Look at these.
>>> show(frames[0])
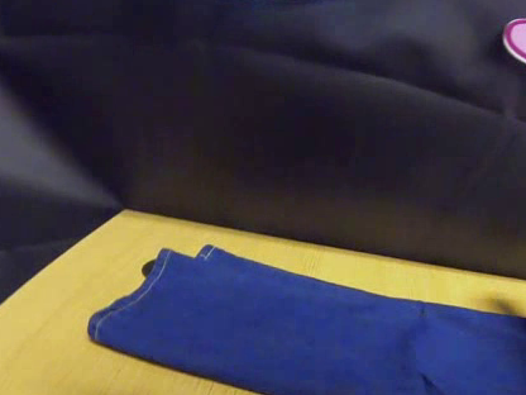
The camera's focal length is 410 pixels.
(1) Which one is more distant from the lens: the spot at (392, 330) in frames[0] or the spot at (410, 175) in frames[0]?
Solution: the spot at (410, 175) in frames[0]
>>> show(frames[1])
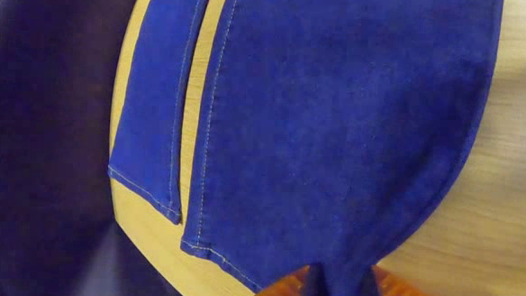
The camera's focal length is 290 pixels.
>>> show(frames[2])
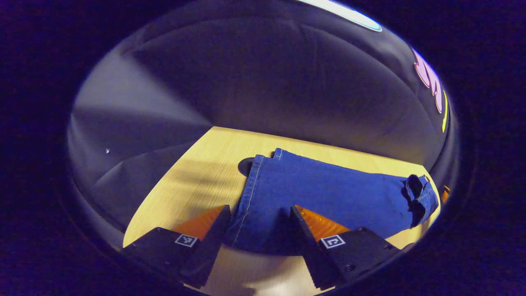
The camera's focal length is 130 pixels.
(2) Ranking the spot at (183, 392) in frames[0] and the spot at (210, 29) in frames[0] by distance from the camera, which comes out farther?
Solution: the spot at (210, 29) in frames[0]
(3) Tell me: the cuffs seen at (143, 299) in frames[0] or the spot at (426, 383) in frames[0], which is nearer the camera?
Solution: the spot at (426, 383) in frames[0]
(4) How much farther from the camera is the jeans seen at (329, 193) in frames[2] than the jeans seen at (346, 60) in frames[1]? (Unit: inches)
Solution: 2.4 in
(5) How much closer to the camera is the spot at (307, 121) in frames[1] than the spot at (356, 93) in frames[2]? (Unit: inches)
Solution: 1.6 in
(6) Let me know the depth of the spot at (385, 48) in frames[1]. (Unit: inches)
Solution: around 4.4 in
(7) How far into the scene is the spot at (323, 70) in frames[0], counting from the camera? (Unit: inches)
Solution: around 16.2 in
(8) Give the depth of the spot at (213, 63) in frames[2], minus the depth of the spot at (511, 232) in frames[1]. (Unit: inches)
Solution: 3.7 in
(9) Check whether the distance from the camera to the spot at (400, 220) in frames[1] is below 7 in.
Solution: yes
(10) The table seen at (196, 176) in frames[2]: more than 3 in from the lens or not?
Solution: yes
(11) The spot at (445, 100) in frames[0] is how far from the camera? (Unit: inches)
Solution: around 15.7 in
